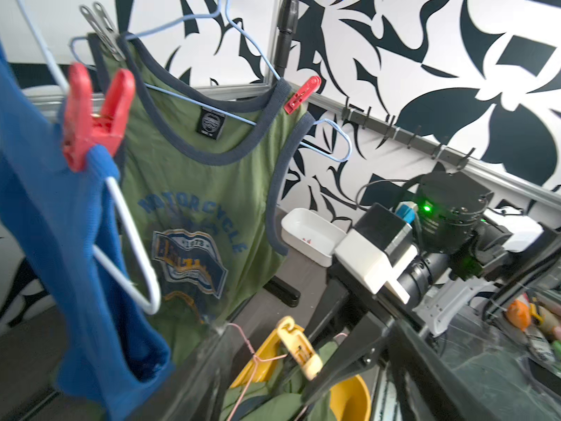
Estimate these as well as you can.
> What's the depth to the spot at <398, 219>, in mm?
approximately 144 millimeters
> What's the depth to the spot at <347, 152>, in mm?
approximately 816 millimeters
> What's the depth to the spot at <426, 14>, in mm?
approximately 556 millimeters
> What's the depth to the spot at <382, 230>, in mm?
approximately 146 millimeters
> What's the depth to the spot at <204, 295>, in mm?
approximately 482 millimeters
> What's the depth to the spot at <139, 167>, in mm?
approximately 405 millimeters
